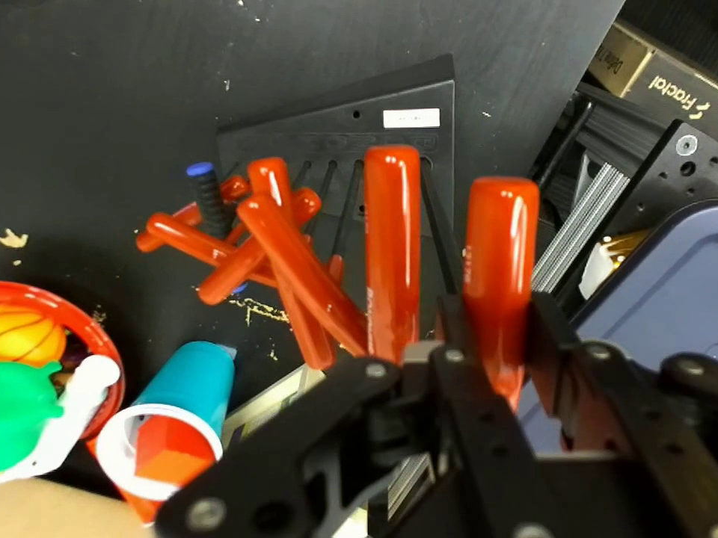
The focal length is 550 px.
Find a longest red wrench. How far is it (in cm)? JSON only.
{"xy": [500, 246], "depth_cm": 15.5}
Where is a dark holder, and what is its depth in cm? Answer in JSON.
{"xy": [336, 127], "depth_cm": 43.7}
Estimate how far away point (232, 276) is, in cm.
24.7
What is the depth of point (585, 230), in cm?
43.6
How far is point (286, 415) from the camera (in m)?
0.104
